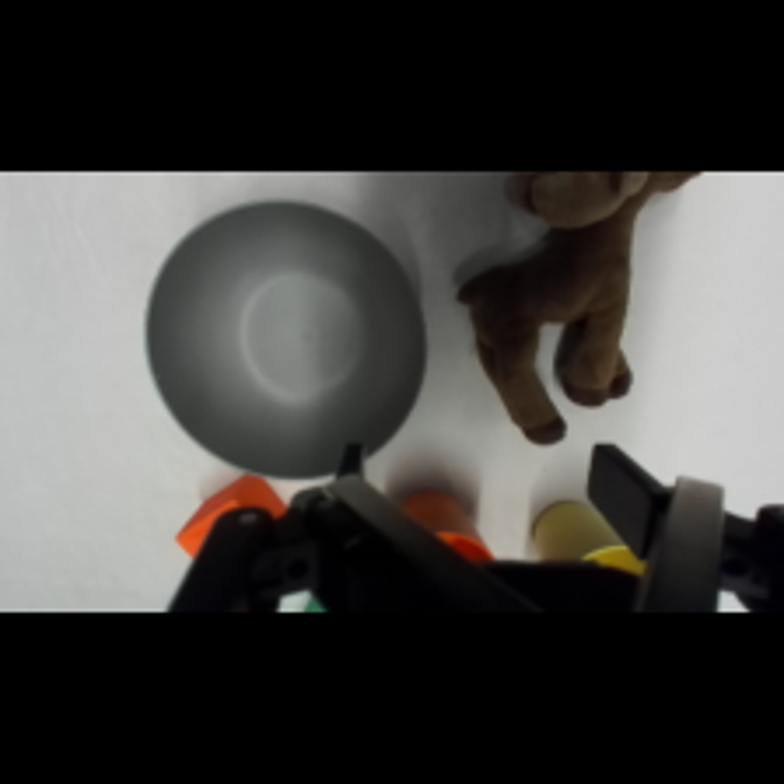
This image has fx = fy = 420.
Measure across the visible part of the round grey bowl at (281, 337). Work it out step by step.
Real size ~ 17.2 cm
Opposite edges: (165, 399), (403, 280)
Size in pixels = sqrt((403 - 165)**2 + (399 - 280)**2) = 266 px
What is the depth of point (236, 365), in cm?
31.8
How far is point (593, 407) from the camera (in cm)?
30.9
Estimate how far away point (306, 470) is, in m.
0.29
